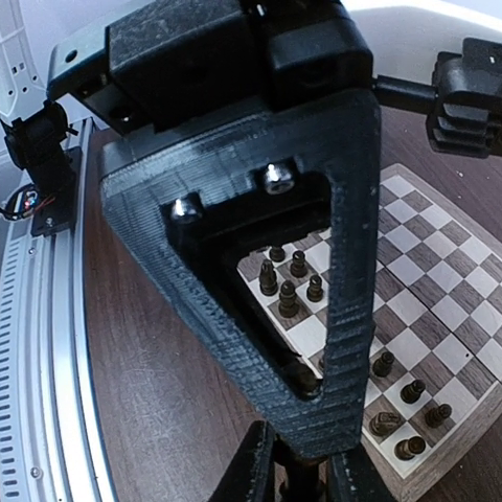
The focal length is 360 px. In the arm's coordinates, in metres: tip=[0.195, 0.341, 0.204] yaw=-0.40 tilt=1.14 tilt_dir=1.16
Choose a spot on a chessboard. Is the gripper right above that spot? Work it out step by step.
Chessboard: at (468, 321)
Where the gripper would land: (300, 437)
Gap right in the image ≈ 0.163 m
Gap up in the image ≈ 0.128 m
Image right, in the arm's axes = (cos(yaw), sin(yaw)) = (cos(-0.40), sin(-0.40)) = (0.921, -0.389)
Image up, in the arm's axes = (-sin(yaw), cos(yaw)) = (0.389, 0.921)
Move = gap right * image right + gap up * image up = 0.163 * (0.921, -0.389) + 0.128 * (0.389, 0.921) = (0.200, 0.054) m
Goal = tip + move = (0.195, 0.341) + (0.200, 0.054) = (0.395, 0.395) m
Length of the move = sqrt(0.200^2 + 0.054^2) = 0.207 m
Lined up (within 0.02 m)? 0.207 >= 0.02, so no
